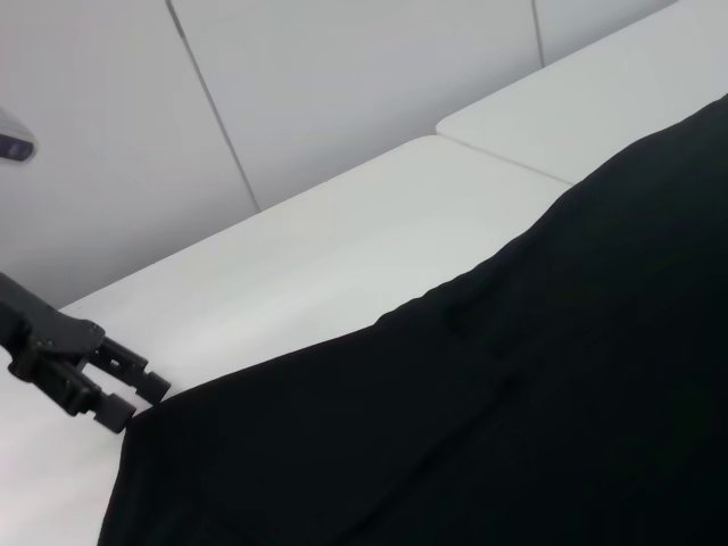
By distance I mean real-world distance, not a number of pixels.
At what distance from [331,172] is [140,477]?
457 mm

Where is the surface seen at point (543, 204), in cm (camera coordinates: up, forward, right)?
(6.0, 57.8, 14.5)

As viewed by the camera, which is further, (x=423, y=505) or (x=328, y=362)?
(x=328, y=362)

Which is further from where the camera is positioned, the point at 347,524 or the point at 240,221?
the point at 240,221

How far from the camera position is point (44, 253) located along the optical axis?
72.0cm

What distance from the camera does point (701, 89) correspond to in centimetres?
66.3

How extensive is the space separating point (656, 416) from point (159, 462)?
303 millimetres

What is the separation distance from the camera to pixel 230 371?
0.511m

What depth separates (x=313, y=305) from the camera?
554mm

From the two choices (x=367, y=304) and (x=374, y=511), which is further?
(x=367, y=304)

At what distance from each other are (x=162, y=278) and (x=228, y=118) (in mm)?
190

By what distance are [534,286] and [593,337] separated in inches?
2.78

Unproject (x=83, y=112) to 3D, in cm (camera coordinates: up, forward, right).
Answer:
(16.1, 68.7, -28.3)

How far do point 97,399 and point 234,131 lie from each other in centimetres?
39.1

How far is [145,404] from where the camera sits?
1.674 ft

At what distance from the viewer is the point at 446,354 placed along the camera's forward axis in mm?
452

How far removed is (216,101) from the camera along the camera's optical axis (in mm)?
732

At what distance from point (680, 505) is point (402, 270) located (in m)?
0.286

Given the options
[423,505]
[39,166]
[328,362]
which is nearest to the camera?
[423,505]

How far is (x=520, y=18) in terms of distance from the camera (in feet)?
2.708

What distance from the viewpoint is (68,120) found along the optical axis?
68.4 cm

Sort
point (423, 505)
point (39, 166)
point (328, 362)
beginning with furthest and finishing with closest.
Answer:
point (39, 166), point (328, 362), point (423, 505)

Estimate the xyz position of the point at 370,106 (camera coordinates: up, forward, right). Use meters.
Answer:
(0.196, 0.799, 0.000)
